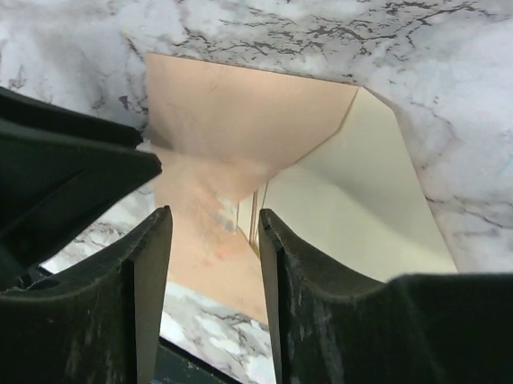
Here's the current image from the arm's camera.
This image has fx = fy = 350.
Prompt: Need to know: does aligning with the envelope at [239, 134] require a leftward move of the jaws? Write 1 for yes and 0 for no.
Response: 0

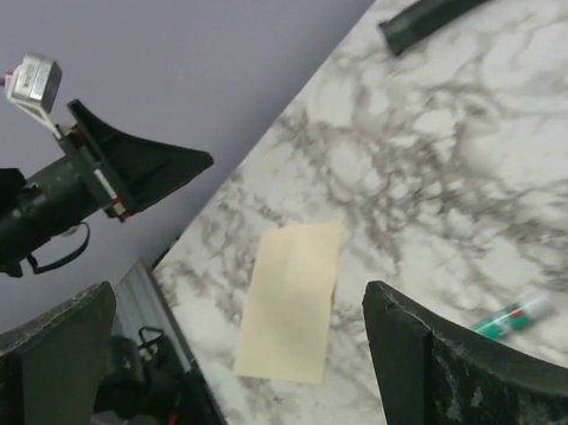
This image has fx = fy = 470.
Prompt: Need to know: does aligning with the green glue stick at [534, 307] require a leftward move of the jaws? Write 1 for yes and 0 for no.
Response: 0

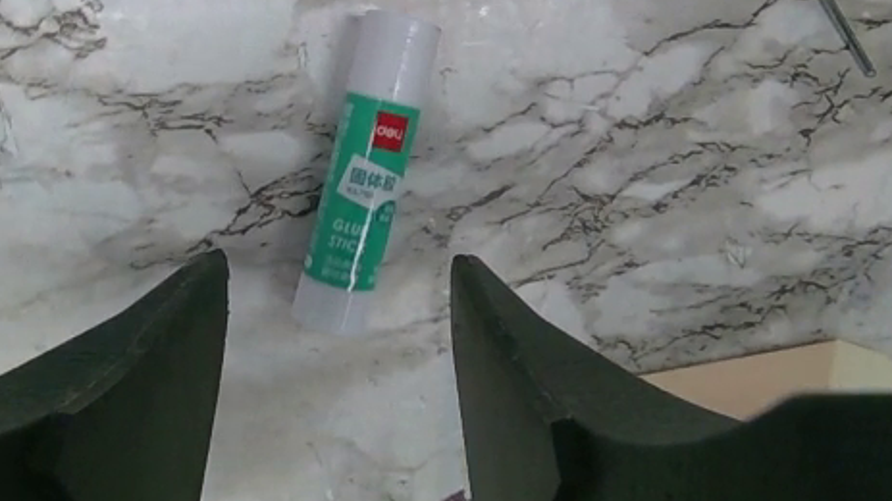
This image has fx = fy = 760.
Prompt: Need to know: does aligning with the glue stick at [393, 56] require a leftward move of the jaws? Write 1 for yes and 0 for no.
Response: 0

